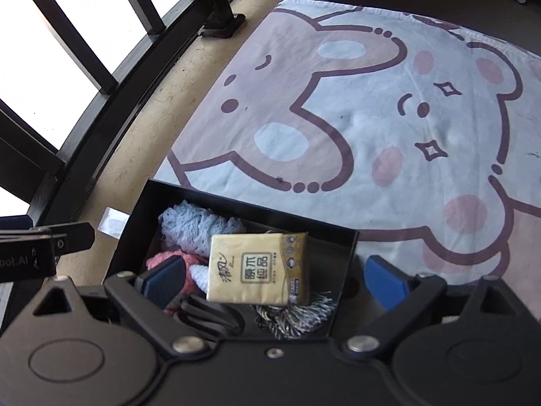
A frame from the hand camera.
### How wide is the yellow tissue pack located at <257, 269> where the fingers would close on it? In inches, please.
About 2.0 inches.

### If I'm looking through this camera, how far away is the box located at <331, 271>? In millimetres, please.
That's 248 millimetres.

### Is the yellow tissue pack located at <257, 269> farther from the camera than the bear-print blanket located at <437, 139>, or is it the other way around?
Farther: the bear-print blanket

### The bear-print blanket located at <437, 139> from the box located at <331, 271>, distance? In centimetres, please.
That's roughly 18.1 centimetres.

